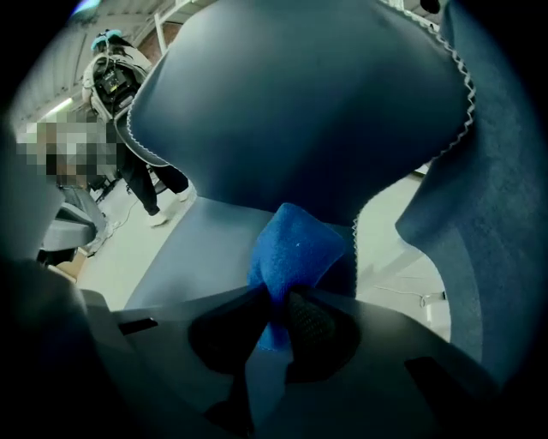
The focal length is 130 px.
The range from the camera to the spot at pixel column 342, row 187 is 16.1 cm.
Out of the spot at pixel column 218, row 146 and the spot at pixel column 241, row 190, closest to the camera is the spot at pixel column 218, row 146.
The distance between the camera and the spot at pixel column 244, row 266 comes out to 18.4 cm.
